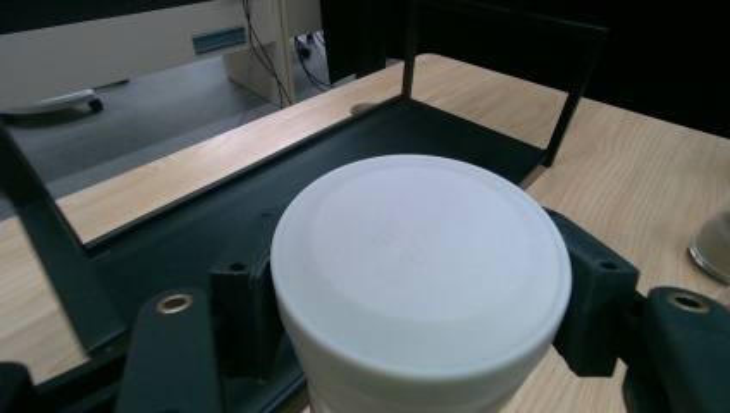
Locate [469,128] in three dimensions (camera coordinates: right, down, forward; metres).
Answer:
(0.127, -0.097, 0.457)

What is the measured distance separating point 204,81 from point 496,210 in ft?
7.954

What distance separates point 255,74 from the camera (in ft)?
6.233

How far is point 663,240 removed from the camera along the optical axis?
32.5 cm

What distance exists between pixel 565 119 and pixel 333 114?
28.1cm

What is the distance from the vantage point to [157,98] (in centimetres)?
198.9

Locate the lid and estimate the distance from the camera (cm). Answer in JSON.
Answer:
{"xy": [420, 267], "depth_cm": 6.6}

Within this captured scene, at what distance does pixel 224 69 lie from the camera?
2.286 metres

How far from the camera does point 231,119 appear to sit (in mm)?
1799

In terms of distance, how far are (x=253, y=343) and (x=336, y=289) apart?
0.022 meters

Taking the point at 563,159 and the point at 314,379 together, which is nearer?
the point at 314,379

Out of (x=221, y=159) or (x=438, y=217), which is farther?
(x=221, y=159)

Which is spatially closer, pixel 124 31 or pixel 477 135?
pixel 477 135

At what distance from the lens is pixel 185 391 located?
4.8 centimetres

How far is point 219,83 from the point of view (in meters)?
2.145

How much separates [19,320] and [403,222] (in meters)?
0.319

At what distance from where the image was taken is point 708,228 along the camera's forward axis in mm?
302

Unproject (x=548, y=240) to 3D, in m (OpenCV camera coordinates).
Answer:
(0.035, 0.006, 0.072)
